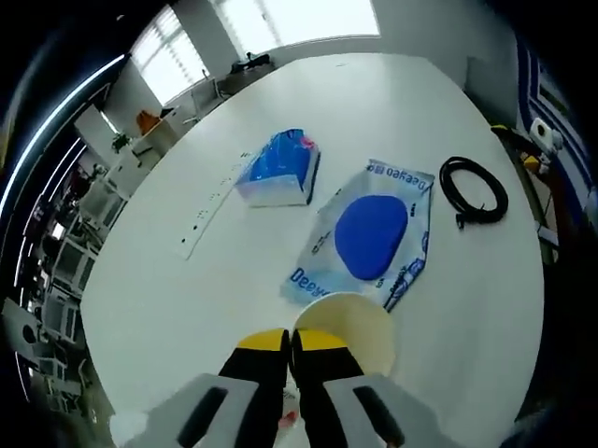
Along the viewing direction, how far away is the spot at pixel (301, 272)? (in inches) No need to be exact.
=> 8 in.
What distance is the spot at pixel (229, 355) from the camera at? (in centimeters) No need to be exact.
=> 20 cm.
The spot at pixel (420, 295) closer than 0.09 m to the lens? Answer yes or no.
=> No.
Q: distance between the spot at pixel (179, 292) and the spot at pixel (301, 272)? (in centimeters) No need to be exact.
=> 21 cm.
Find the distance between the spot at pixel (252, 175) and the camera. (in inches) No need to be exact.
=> 11 in.
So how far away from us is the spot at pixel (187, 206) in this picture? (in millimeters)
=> 389 mm.
